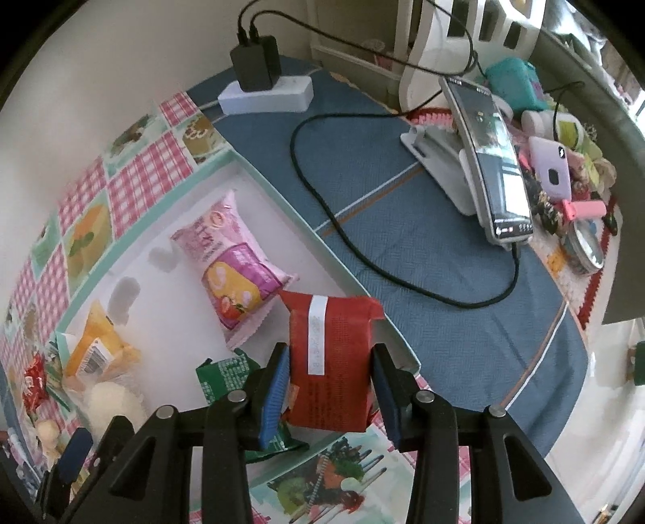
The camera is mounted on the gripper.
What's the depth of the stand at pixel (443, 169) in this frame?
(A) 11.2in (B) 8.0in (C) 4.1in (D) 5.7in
(B) 8.0in
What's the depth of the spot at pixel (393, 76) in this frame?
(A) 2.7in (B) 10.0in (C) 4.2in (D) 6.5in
(B) 10.0in
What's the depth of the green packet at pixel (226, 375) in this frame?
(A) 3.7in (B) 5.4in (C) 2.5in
(B) 5.4in
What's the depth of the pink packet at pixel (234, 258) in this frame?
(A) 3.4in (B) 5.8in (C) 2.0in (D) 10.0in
(B) 5.8in
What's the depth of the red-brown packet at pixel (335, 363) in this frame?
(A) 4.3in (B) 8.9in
(A) 4.3in
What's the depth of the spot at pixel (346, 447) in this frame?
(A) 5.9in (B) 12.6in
(A) 5.9in
